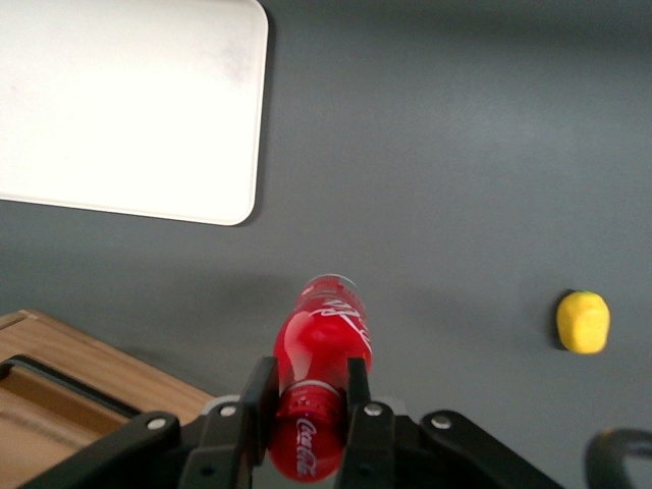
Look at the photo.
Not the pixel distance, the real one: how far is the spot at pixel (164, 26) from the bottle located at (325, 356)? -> About 45.9 centimetres apart.
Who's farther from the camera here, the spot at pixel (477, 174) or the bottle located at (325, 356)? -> That's the spot at pixel (477, 174).
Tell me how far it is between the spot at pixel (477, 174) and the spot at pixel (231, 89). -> Just about 31.4 centimetres.
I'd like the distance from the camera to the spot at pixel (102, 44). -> That's 46.2 centimetres.
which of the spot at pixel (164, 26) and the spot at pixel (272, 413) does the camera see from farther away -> Farther: the spot at pixel (164, 26)
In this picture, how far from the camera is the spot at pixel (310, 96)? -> The depth is 46.7 centimetres.
